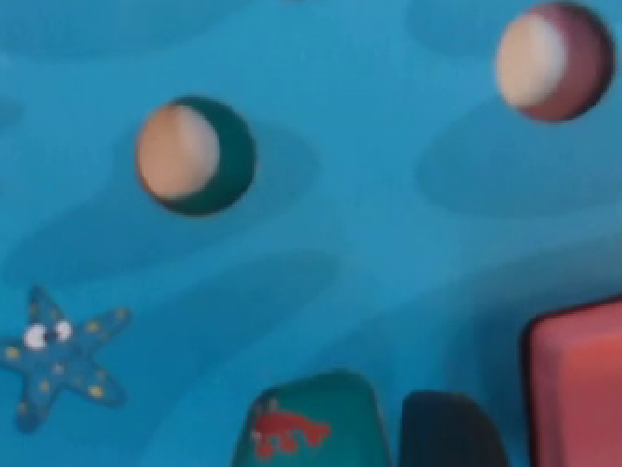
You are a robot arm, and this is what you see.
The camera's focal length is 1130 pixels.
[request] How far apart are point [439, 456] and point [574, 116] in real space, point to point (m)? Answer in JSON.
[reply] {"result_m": 0.044}
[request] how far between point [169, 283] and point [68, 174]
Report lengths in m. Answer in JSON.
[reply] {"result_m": 0.016}
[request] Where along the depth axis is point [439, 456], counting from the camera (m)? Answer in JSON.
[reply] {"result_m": 0.096}
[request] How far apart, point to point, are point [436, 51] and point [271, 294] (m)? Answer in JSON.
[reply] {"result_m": 0.031}
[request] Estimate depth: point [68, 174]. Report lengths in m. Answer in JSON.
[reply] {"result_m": 0.116}
